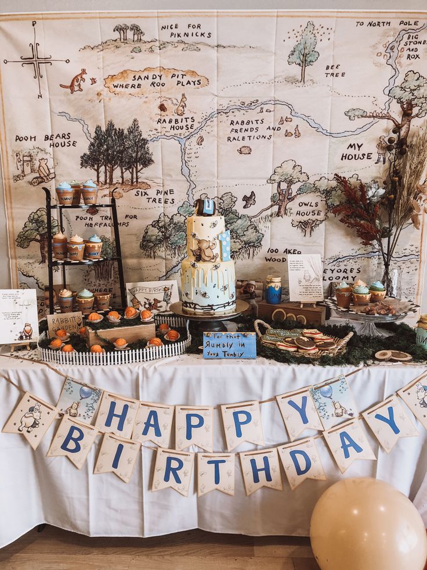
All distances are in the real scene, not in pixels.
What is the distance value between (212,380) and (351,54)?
5.28 feet

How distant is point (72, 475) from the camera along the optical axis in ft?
5.28

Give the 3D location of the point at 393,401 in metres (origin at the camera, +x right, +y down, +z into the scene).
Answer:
(0.68, 0.44, 1.54)

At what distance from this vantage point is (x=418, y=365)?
154cm

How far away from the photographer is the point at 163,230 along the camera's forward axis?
210 centimetres

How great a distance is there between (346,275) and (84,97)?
5.13 ft

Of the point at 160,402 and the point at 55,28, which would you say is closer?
the point at 160,402

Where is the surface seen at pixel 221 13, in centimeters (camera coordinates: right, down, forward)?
(4, -124, 187)

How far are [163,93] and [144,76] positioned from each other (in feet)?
0.38

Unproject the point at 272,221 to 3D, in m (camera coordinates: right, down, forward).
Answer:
(0.30, -0.32, 2.07)

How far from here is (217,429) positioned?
5.15ft

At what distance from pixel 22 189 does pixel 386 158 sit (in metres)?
1.81

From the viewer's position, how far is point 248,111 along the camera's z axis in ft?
6.45

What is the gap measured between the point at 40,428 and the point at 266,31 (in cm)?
197

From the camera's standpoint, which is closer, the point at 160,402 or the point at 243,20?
the point at 160,402

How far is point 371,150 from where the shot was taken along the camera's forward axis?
6.50 feet

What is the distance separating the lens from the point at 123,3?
6.20ft

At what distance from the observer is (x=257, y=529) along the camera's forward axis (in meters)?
1.64

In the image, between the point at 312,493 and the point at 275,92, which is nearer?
the point at 312,493

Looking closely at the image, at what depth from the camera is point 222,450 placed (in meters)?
1.58

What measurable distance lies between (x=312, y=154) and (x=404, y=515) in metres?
1.54
